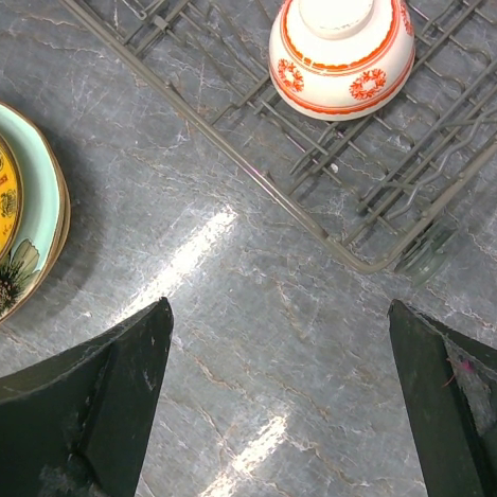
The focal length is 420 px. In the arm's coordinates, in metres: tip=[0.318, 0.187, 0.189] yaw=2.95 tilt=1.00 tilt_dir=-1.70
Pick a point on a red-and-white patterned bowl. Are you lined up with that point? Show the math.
Red-and-white patterned bowl: at (340, 53)
Going straight down, the gripper lands at: (304, 311)
Gap right in the picture ≈ 0.031 m
Gap up in the picture ≈ 0.171 m
Picture right, in the arm's axes = (cos(yaw), sin(yaw)) = (cos(2.95), sin(2.95)) = (-0.982, 0.190)
Picture up, in the arm's axes = (-sin(yaw), cos(yaw)) = (-0.190, -0.982)
Move = gap right * picture right + gap up * picture up = 0.031 * (-0.982, 0.190) + 0.171 * (-0.190, -0.982) = (-0.063, -0.162) m
Goal = tip + move = (0.318, 0.187) + (-0.063, -0.162) = (0.255, 0.025) m
Length of the move = sqrt((-0.063)^2 + (-0.162)^2) = 0.174 m
Lined up (within 0.02 m)? 0.174 >= 0.02, so no
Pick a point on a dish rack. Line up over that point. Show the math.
Dish rack: at (370, 182)
Going straight down, the gripper lands at: (304, 311)
Gap right in the picture ≈ 0.054 m
Gap up in the picture ≈ 0.099 m
Picture right, in the arm's axes = (cos(yaw), sin(yaw)) = (cos(2.95), sin(2.95)) = (-0.982, 0.190)
Picture up, in the arm's axes = (-sin(yaw), cos(yaw)) = (-0.190, -0.982)
Move = gap right * picture right + gap up * picture up = 0.054 * (-0.982, 0.190) + 0.099 * (-0.190, -0.982) = (-0.072, -0.087) m
Goal = tip + move = (0.318, 0.187) + (-0.072, -0.087) = (0.246, 0.100) m
Length of the move = sqrt((-0.072)^2 + (-0.087)^2) = 0.113 m
Lined up before the move (within 0.02 m)? 0.113 >= 0.02, so no
